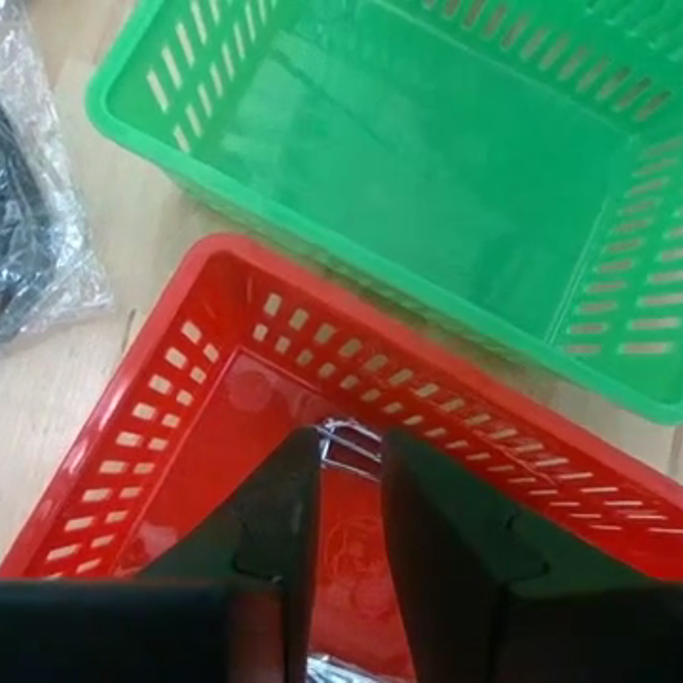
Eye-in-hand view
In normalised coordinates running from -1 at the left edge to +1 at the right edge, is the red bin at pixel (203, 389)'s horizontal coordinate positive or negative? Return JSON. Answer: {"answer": "negative"}
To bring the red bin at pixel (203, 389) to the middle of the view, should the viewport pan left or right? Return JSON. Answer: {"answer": "left"}
